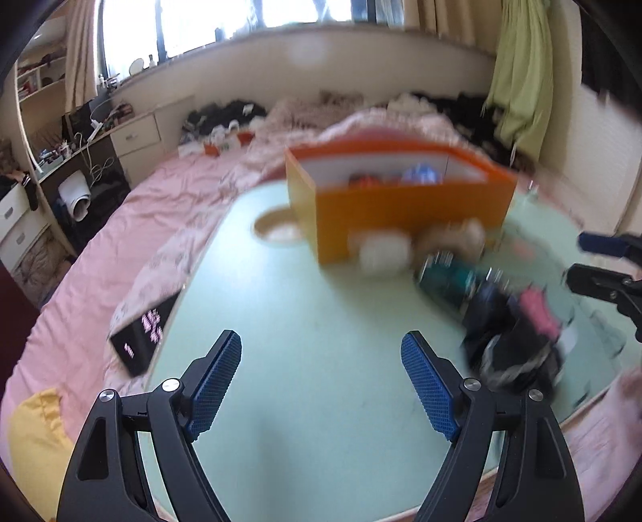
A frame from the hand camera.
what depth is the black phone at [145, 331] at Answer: 26.9 centimetres
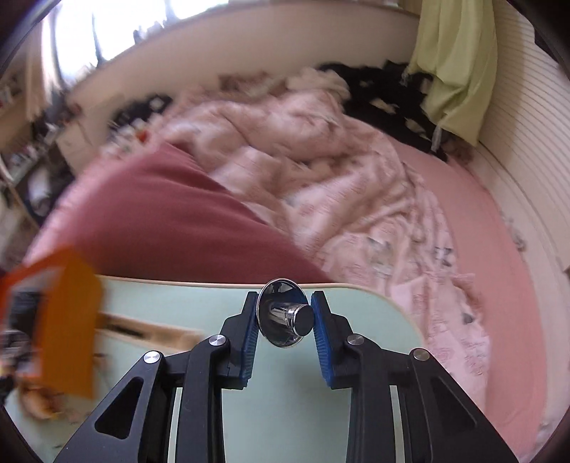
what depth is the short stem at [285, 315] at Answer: 9.8 centimetres
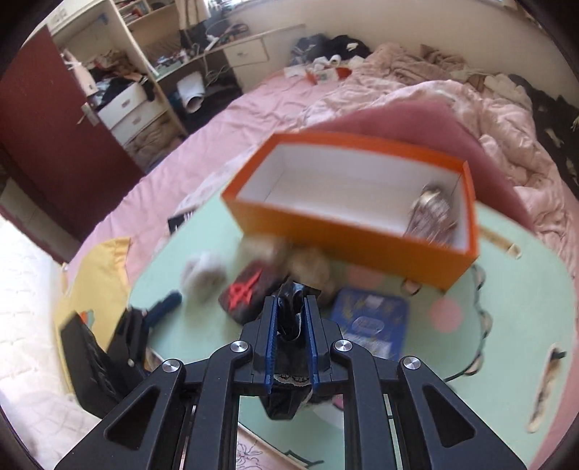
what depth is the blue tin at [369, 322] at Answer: 15.9 centimetres
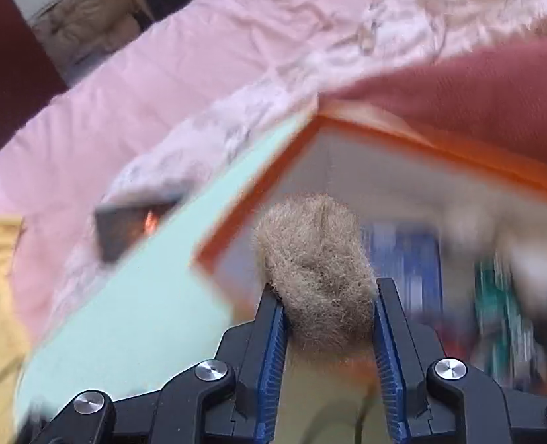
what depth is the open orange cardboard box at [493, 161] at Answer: 19.6 centimetres
